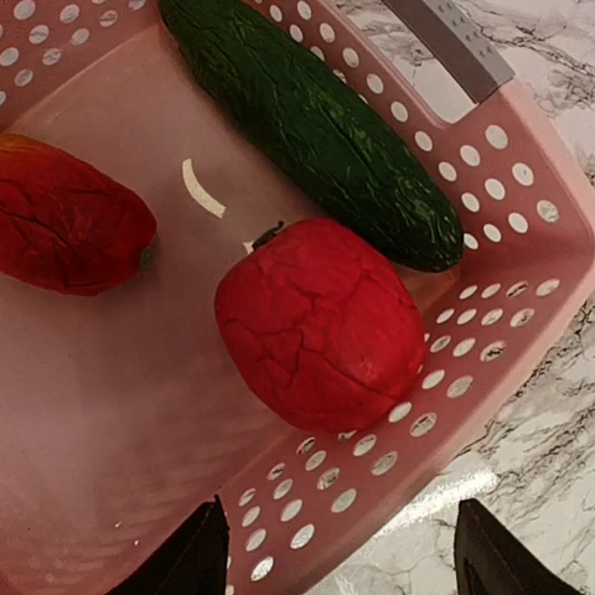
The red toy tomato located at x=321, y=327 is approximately 5.4 cm in width.
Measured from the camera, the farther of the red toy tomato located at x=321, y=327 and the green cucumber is the green cucumber.
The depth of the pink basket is 14.7 cm.
